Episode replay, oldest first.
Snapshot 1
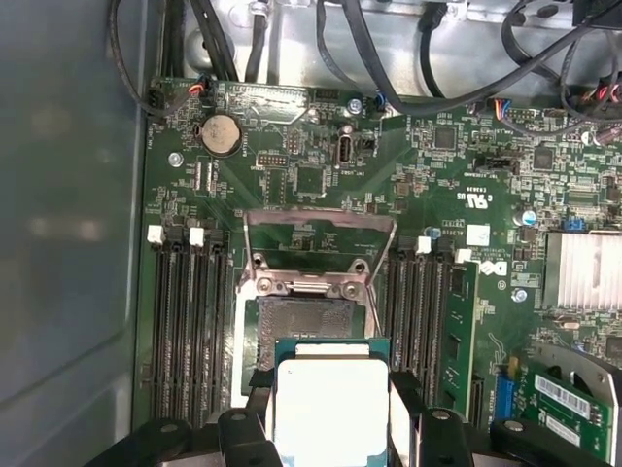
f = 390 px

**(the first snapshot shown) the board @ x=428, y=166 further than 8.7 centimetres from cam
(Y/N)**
Y

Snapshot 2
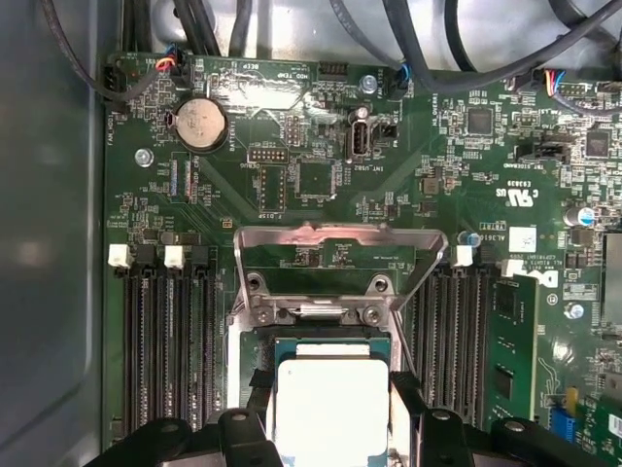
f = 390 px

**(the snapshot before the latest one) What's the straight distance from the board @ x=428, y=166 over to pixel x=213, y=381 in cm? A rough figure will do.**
around 17 centimetres

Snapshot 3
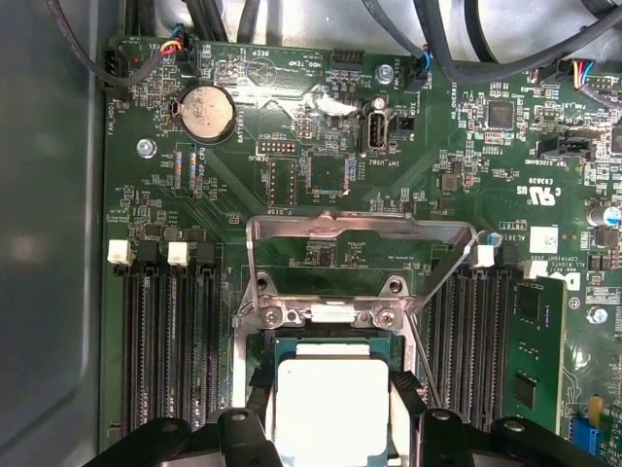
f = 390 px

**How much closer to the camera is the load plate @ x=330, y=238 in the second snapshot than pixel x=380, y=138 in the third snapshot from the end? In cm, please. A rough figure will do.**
4 centimetres

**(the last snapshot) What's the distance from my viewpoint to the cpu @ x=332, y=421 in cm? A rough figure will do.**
around 14 centimetres

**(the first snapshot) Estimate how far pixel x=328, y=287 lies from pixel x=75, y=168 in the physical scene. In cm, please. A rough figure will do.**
around 13 centimetres

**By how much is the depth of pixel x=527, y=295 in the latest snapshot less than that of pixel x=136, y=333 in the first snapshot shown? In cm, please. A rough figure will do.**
6 centimetres

